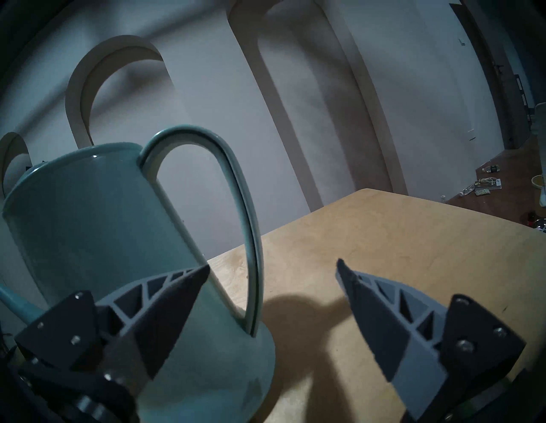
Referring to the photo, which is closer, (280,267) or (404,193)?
(280,267)

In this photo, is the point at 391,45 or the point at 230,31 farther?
the point at 391,45

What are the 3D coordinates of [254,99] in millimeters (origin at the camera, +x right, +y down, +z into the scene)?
(-103, -719, 1302)

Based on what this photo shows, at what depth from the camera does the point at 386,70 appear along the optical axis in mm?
1357

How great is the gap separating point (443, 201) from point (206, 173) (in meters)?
1.970

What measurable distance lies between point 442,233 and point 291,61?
1704 mm

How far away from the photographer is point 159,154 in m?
0.120

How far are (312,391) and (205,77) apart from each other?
5.092 ft

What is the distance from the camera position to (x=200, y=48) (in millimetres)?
1208

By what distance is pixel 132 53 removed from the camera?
1.311m

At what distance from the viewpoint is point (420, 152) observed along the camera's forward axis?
1492 mm

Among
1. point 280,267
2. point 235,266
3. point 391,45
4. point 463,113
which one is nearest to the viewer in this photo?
point 280,267

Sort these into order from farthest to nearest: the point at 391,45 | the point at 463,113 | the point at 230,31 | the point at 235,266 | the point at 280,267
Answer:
the point at 463,113 → the point at 391,45 → the point at 230,31 → the point at 235,266 → the point at 280,267

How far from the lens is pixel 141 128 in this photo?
4.684 ft

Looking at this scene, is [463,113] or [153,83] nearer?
[153,83]

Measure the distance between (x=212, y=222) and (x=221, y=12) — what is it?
4.926 feet

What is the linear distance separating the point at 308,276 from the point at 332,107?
1.629 metres

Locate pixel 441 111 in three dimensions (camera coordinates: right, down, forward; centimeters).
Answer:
(141.5, -81.8, 145.8)

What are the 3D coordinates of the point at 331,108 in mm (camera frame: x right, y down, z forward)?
(479, -793, 1559)

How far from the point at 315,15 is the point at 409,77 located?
2.932ft

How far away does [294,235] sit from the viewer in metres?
0.407

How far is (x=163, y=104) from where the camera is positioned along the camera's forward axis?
1.413 m

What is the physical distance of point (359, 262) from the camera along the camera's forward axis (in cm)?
24.9
